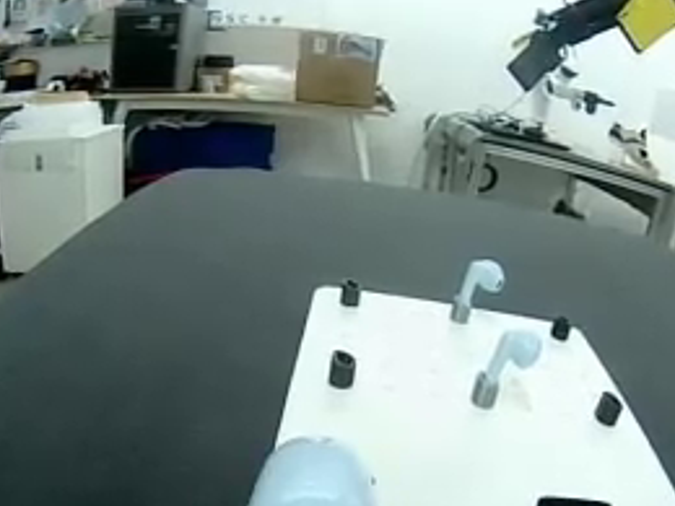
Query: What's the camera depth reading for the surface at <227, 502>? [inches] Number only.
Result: 6.3
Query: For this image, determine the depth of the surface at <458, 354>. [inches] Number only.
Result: 10.1
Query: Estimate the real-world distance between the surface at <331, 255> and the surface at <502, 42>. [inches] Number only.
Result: 110.5
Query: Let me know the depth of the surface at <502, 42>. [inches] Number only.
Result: 109.1
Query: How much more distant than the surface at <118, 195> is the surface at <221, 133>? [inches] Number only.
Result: 14.3
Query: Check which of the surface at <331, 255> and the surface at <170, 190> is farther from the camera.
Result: surface at <170, 190>
